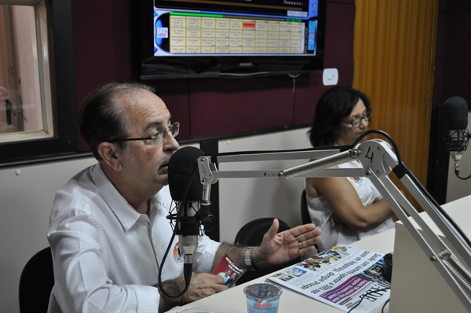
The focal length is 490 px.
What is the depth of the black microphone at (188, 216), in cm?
106.6
